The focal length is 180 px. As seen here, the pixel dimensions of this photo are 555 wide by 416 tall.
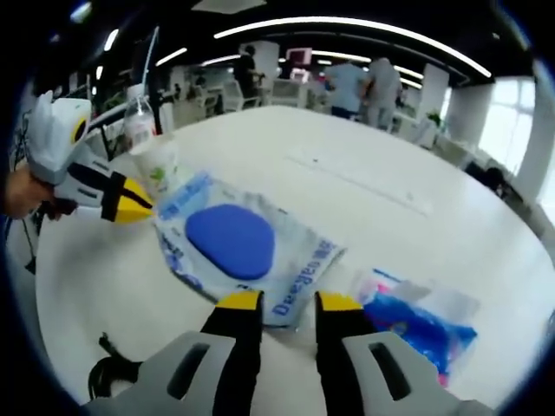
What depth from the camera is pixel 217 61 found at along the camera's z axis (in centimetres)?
340.0

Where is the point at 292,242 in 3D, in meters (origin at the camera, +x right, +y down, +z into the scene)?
(0.007, 0.030, 0.177)

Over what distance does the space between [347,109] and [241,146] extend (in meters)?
2.280

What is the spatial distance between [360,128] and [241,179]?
613mm

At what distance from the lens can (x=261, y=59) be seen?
138.78 inches

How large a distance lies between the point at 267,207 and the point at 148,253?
15.0cm

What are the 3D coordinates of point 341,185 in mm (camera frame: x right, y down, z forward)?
(90, -41, 288)

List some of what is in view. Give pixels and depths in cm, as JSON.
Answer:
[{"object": "bag", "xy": [303, 260], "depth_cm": 15.8}, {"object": "small blue packet", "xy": [416, 321], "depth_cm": 9.2}]

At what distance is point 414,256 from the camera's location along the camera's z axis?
0.603ft

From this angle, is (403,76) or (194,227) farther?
(403,76)

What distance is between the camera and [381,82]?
164.9 cm

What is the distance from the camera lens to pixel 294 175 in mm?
301

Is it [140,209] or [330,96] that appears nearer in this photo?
[140,209]

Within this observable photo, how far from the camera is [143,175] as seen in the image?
0.639ft

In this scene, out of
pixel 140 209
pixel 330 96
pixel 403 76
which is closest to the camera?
pixel 140 209

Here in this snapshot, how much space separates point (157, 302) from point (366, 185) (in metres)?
0.339

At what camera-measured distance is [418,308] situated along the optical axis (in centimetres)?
9.1

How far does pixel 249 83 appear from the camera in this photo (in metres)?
2.509
